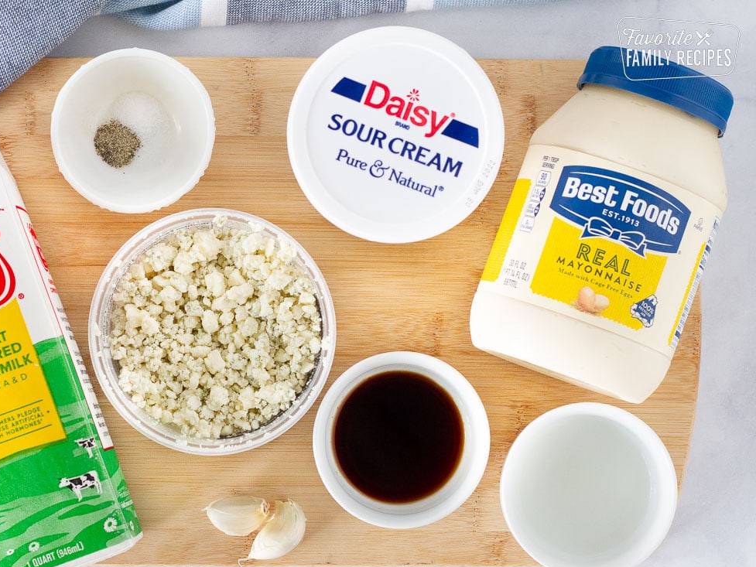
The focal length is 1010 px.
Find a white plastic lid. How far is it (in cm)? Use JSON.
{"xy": [395, 134], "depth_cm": 51.5}
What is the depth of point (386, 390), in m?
0.535
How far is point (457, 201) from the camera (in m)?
0.516
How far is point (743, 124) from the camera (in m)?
0.584
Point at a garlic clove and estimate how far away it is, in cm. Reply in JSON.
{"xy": [237, 514], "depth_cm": 51.8}
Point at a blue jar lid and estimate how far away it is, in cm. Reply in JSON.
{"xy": [661, 85], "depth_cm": 48.1}
